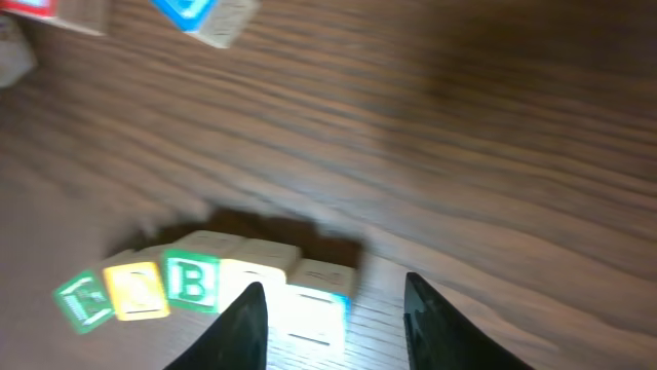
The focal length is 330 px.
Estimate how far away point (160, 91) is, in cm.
18.0
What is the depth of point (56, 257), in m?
0.21
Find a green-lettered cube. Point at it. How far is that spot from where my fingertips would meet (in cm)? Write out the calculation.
Where the fingertips would meet: pixel (324, 306), depth ~ 9.5 cm
Green-lettered cube: pixel (80, 296), depth ~ 17.4 cm
Forward = object depth - fingertip depth = 17.4 - 9.5 = 7.9 cm
Right of the fingertips ~ -12.9 cm
Down from the fingertips ~ 2.5 cm
Distance = sqrt(forward**2 + right**2 + down**2) = sqrt(7.9**2 + (-12.9)**2 + 2.5**2) = 15.3 cm
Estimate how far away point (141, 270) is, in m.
0.16
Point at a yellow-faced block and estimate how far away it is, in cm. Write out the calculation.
Location: (133, 282)
Edges: (128, 264), (144, 319)
Size in the image = sqrt((144 - 128)**2 + (319 - 264)**2) = 57 px
Actual size ~ 3.0 cm
Depth = focal length * actual size / size in the image = 330 * 3.0 / 57 = 17.4 cm
